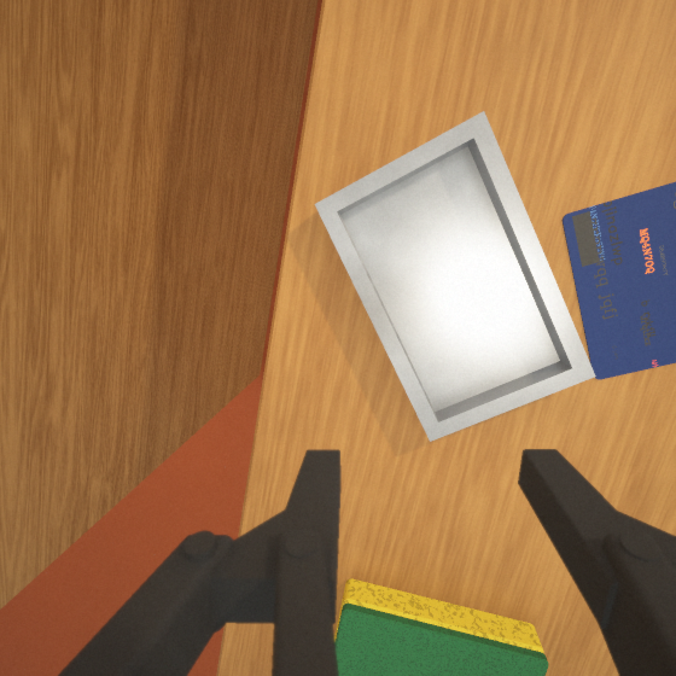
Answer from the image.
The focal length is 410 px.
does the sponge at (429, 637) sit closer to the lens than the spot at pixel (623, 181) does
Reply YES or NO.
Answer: NO
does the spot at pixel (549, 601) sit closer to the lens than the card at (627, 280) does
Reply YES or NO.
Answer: NO
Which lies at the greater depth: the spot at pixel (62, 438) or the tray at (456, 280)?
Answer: the spot at pixel (62, 438)
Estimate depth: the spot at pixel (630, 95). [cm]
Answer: 18.6 centimeters
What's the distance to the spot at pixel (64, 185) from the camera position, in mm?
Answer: 314 millimeters
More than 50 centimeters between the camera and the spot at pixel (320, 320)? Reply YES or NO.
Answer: NO
